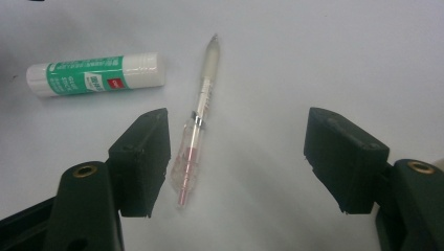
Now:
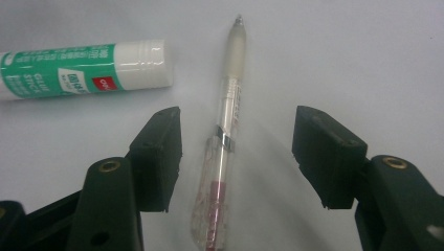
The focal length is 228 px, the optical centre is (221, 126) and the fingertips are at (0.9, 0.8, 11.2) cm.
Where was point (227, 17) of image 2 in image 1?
[207, 36]
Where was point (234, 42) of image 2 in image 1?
[209, 53]
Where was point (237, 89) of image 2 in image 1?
[209, 86]
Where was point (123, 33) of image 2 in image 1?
[129, 48]
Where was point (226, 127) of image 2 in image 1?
[199, 112]
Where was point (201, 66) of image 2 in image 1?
[186, 71]
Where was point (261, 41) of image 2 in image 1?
[231, 52]
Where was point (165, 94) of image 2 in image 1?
[159, 91]
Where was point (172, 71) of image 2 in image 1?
[164, 75]
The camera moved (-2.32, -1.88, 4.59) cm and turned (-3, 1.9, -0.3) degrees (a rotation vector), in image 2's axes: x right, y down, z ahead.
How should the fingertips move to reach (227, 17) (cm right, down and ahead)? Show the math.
Same point in image 1: (207, 36)
Lens distortion: small
Corrected for the turn = (207, 36) rotated by (3, -1.9, 0.3) degrees = (200, 22)
Shift in x = 200 - 227 = -27 px
Pixels from centre = 200 - 221 = -21 px
Depth = (focal length * move right - pixels from centre * move ahead) / shift = (228 * (-2.32) - (-21) * 4.59) / (-27) = (-528.96 - (-96.39)) / (-27) = -432.57 / (-27) = 16.0 cm
Right of the camera = (x - centre x) * depth / focal length = (227 - 221) * 16.0 / 228 = 0.4 cm
Down from the camera = (y - centre y) * depth / focal length = (17 - 126) * 16.0 / 228 = -7.6 cm
Offset = (right, down, depth) - fingertips = (0.4, -7.6, 16.0) - (0.9, 0.8, 11.2) = (-0.5, -8.4, 4.8) cm
Is that point where the fingertips would close? no
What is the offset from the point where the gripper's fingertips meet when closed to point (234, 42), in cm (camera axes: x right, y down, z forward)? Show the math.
Same point in image 1: (209, 53)
Lens distortion: small
Corrected for the turn = (209, 53) rotated by (3, -1.9, 0.3) degrees = (202, 39)
Shift in x = 202 - 234 = -32 px
Pixels from centre = 202 - 221 = -19 px
Depth = (focal length * move right - pixels from centre * move ahead) / shift = (228 * (-2.32) - (-19) * 4.59) / (-32) = (-528.96 - (-87.21)) / (-32) = -441.75 / (-32) = 13.8 cm
Right of the camera = (x - centre x) * depth / focal length = (234 - 221) * 13.8 / 228 = 0.8 cm
Down from the camera = (y - centre y) * depth / focal length = (42 - 126) * 13.8 / 228 = -5.1 cm
Offset = (right, down, depth) - fingertips = (0.8, -5.1, 13.8) - (0.9, 0.8, 11.2) = (-0.1, -5.9, 2.6) cm
Is that point where the fingertips would close? no
